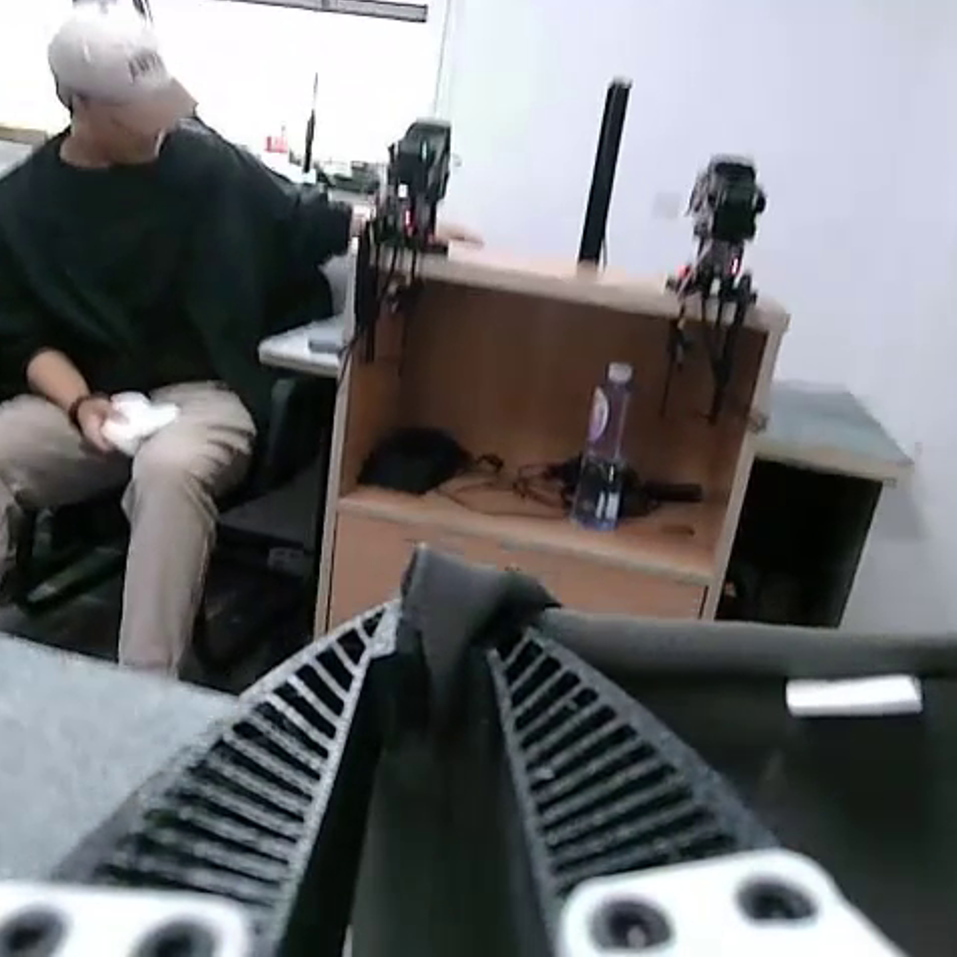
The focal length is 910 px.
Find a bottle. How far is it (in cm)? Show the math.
Position in the image: (608, 445)
Endpoints: (591, 526), (624, 363)
Apparent span = √((624 − 591)² + (526 − 363)²) = 166 px
True span ≈ 22.0 cm
Distance = focal length × true span / apparent span = 910 × 22.0 / 166 = 120.6 cm
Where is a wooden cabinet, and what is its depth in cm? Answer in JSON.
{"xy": [537, 395], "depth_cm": 133.2}
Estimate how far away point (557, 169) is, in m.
1.674
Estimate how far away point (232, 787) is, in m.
0.090
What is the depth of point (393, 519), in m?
1.199
